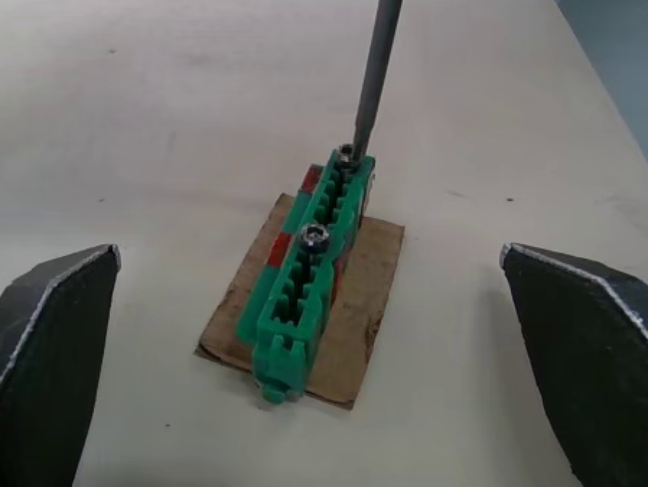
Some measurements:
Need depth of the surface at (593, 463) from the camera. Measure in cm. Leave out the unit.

7.7

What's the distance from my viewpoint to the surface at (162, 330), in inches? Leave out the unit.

3.8

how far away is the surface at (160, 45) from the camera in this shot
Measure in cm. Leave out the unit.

15.5

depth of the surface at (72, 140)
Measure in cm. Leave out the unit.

12.6

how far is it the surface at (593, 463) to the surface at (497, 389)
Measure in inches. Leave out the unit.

0.8

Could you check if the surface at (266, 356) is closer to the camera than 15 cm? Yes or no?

yes

